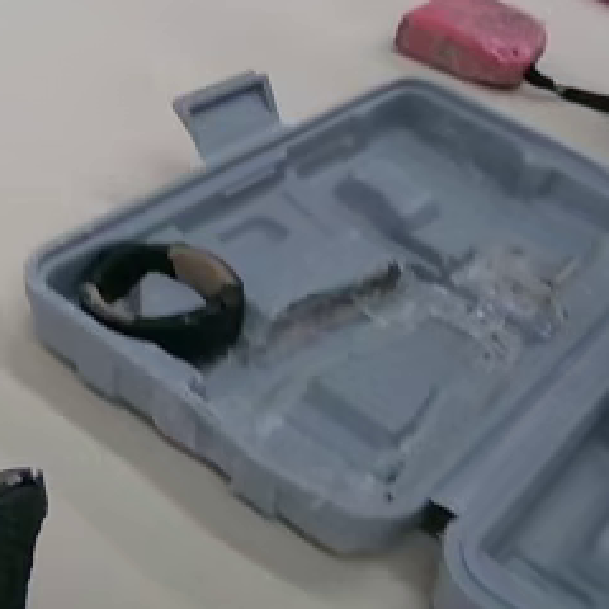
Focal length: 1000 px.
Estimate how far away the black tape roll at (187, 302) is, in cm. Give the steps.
Actual size ≈ 4.3 cm
Edge pixels: (91, 262), (239, 324)
Apparent size = √((239 − 91)² + (324 − 262)²) = 160 px
Distance from the camera = focal length × actual size / apparent size = 1000 × 4.3 / 160 = 26.9 cm
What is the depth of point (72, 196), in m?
0.320
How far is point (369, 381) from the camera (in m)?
0.268
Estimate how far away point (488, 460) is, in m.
0.245
